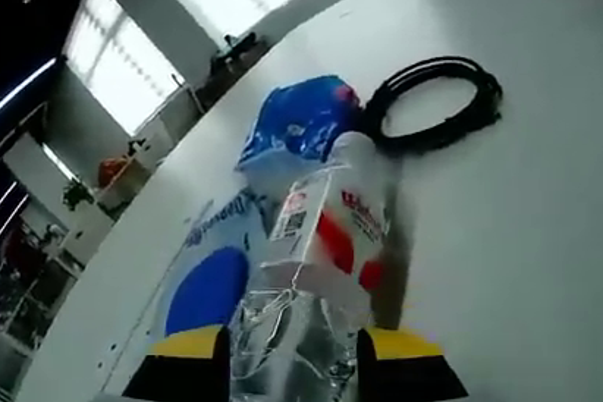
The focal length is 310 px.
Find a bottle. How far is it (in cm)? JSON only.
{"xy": [304, 310], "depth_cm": 12.1}
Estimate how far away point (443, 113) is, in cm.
24.8
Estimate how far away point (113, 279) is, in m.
0.488
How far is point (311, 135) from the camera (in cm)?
28.6
